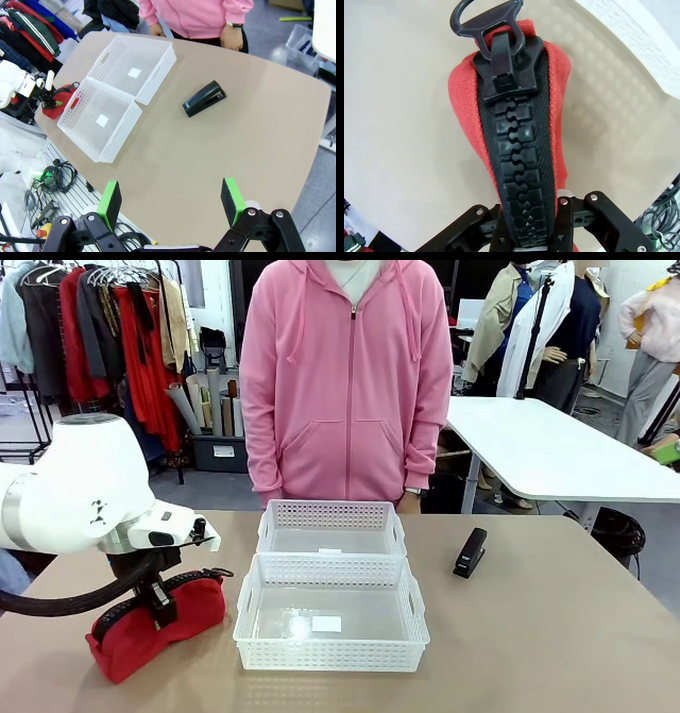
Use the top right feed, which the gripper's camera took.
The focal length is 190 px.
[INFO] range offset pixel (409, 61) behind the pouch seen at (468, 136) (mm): 73
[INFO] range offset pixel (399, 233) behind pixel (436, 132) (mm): 65
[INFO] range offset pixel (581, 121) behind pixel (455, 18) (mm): 83
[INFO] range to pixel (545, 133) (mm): 71
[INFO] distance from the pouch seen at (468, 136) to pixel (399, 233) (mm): 289
